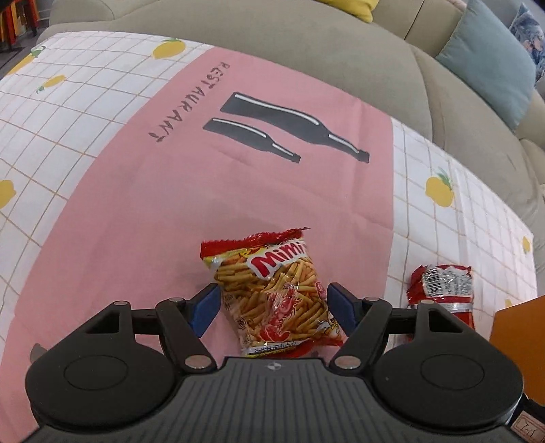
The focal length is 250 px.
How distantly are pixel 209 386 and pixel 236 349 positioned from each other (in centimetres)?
11.9

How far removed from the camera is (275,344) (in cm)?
13.7

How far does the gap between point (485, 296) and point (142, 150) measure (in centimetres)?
43.1

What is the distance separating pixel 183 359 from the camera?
61 millimetres

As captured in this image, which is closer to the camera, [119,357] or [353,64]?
[119,357]

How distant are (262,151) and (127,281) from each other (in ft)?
0.537

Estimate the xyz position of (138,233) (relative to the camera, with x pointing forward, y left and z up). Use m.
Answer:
(0.173, 0.103, -0.003)

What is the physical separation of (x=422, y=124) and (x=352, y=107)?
173mm

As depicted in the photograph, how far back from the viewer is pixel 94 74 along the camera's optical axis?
22.5 centimetres

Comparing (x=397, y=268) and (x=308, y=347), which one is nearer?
(x=308, y=347)

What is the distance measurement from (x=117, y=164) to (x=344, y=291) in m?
0.207

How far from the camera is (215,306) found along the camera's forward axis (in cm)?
13.3

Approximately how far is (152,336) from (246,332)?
0.065 m

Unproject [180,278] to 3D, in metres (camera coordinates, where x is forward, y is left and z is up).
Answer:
(0.170, 0.067, -0.034)

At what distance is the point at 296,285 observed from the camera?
0.499 feet

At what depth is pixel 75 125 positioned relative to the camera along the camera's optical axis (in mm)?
191

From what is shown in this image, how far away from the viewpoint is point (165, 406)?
0.142 ft

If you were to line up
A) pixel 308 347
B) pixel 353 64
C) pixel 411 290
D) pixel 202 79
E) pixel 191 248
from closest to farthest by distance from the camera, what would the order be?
pixel 308 347 < pixel 191 248 < pixel 411 290 < pixel 202 79 < pixel 353 64

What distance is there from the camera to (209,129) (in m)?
0.227

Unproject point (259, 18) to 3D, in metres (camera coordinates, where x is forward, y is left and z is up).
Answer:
(0.363, 0.030, 0.404)

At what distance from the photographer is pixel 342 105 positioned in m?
0.301

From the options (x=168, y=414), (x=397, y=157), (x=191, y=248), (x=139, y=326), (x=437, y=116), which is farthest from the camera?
(x=437, y=116)
